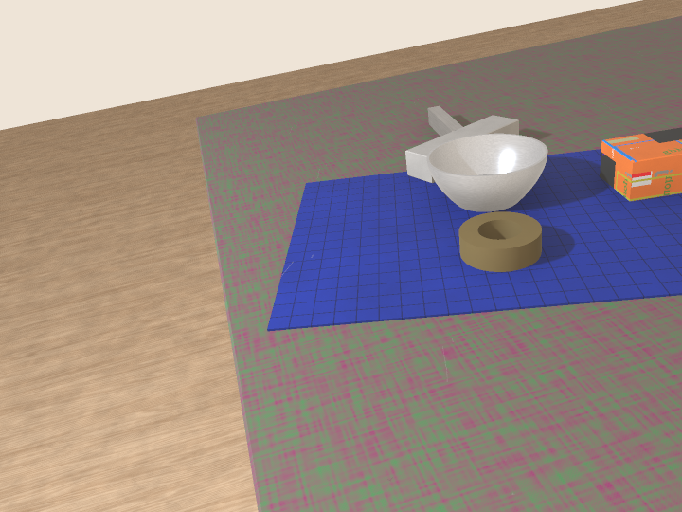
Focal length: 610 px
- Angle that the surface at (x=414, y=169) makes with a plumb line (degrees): 0°
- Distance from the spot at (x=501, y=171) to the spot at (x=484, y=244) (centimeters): 15 centimetres
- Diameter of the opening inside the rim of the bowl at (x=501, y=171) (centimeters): 10 centimetres
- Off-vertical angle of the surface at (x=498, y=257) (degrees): 0°
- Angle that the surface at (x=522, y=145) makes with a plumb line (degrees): 14°
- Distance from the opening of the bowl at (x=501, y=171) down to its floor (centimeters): 3 centimetres
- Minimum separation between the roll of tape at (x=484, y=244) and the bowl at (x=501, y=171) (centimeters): 2 centimetres
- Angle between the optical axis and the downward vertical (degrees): 61°
